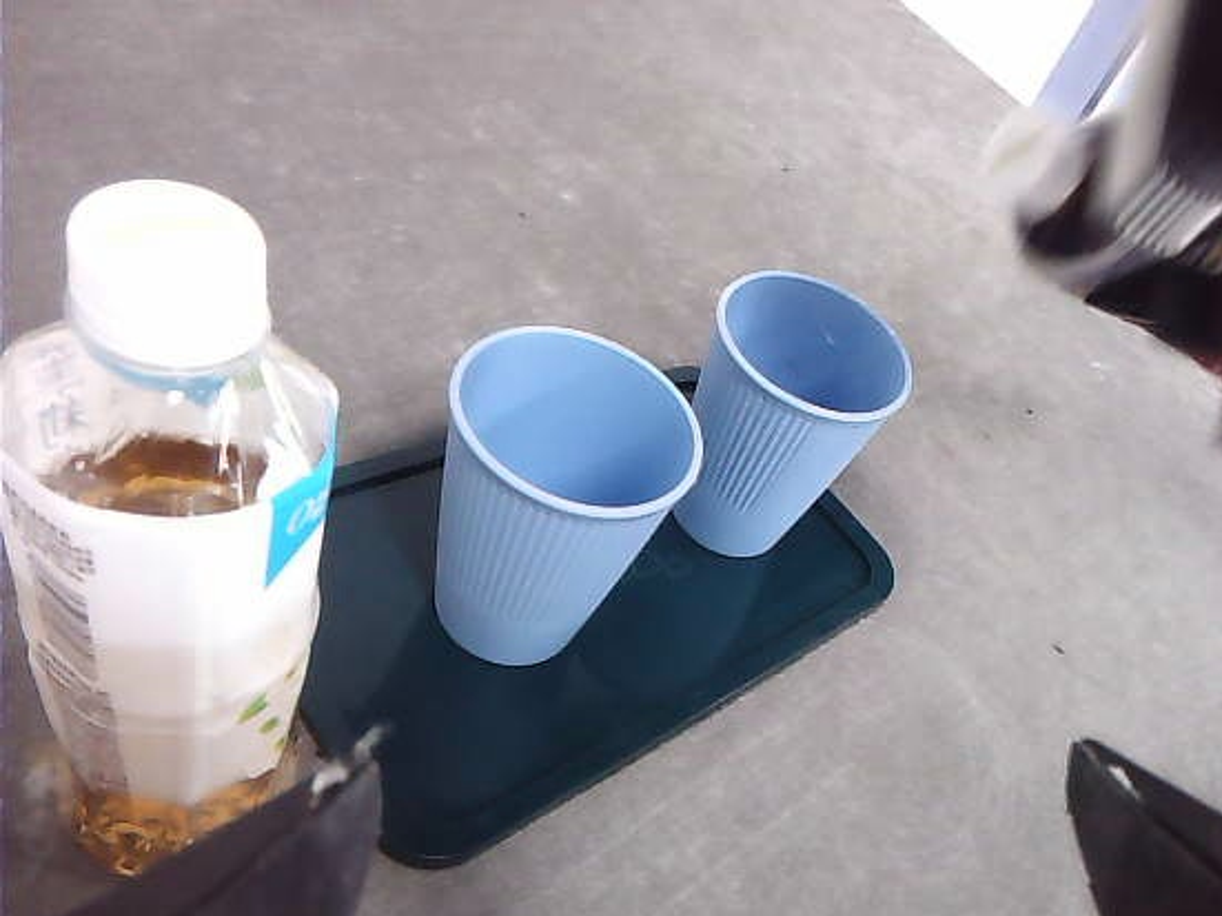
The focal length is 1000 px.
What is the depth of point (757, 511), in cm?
44.0
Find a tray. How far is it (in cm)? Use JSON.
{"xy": [491, 744], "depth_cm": 36.4}
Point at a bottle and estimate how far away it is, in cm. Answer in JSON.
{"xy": [165, 431], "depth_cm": 18.6}
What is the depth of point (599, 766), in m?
0.37
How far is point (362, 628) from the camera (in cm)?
37.4
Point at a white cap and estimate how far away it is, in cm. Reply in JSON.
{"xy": [165, 253], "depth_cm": 17.0}
